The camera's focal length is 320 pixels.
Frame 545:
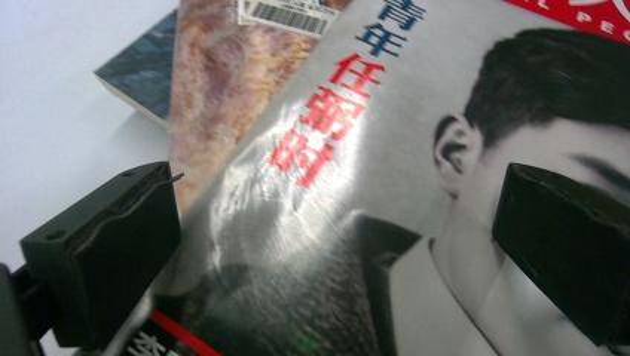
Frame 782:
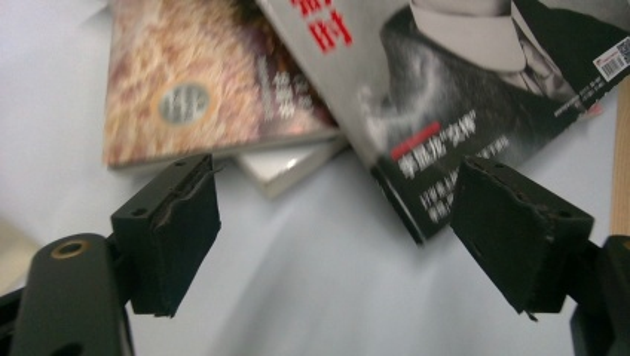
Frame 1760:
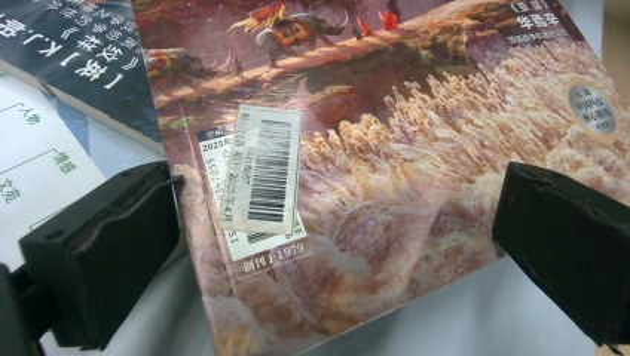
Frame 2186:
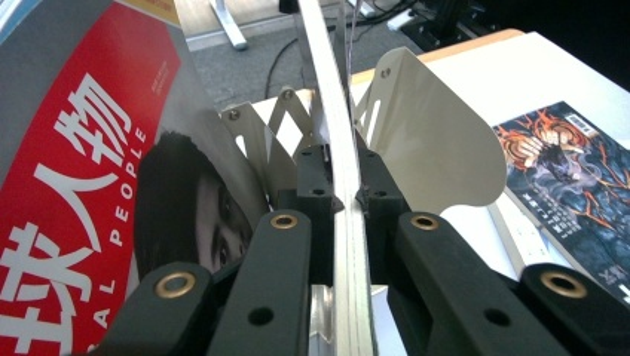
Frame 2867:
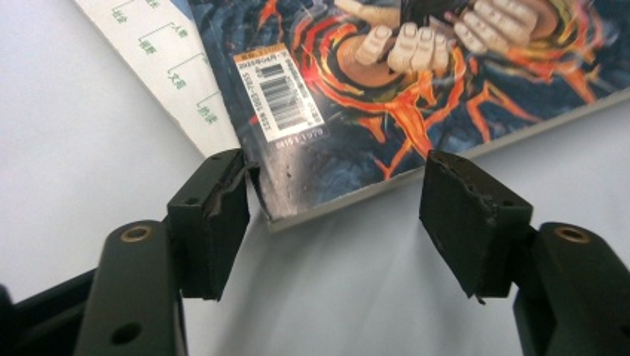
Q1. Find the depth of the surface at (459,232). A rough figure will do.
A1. 8 centimeters.

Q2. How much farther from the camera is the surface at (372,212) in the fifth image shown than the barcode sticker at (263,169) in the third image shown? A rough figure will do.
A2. 4 centimeters.

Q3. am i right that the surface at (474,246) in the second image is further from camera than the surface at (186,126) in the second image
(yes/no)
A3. No.

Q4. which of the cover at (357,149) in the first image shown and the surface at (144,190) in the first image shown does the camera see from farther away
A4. The cover at (357,149) in the first image shown.

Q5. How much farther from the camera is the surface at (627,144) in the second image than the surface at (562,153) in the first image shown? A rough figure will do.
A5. 8 centimeters.

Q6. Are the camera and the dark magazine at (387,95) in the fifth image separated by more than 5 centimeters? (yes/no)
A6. Yes.

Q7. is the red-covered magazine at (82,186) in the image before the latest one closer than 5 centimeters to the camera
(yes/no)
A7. No.

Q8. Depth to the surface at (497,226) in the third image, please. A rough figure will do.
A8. 9 centimeters.

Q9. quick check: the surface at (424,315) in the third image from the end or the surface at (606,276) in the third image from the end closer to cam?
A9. The surface at (606,276) in the third image from the end.

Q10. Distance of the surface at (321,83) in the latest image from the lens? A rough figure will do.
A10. 11 centimeters.

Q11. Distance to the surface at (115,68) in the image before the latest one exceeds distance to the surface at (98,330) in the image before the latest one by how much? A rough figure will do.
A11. 3 centimeters.

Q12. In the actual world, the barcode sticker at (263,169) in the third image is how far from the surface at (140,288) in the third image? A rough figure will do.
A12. 4 centimeters.

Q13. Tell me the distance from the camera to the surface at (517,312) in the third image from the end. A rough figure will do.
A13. 11 centimeters.

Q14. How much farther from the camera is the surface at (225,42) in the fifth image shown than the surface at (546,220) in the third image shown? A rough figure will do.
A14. 4 centimeters.

